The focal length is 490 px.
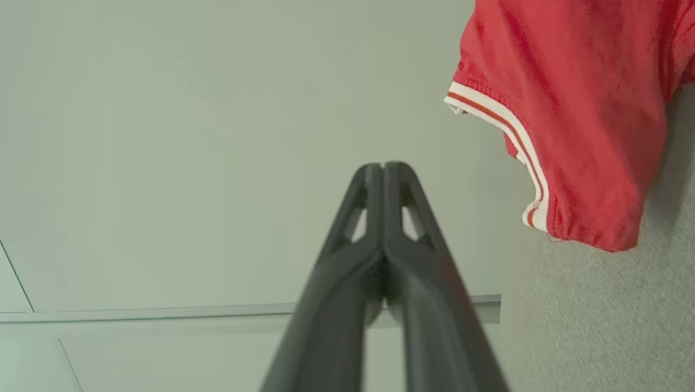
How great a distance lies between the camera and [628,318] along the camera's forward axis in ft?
0.69

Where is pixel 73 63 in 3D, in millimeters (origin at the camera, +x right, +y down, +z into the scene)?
(-273, -132, 493)

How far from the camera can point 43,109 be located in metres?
0.52

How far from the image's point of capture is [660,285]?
0.19m

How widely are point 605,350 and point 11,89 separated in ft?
1.88

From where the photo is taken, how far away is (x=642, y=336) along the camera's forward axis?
7.92 inches

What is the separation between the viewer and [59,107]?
517 millimetres

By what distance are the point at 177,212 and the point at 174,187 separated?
0.03m

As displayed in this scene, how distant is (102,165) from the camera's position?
548mm

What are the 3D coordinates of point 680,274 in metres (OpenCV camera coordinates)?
(0.119, 0.028, 0.174)

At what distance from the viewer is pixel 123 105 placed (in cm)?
51.1

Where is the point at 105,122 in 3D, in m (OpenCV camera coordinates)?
(-0.252, -0.077, 0.522)

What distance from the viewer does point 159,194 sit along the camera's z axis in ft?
1.84

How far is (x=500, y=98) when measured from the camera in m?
0.24
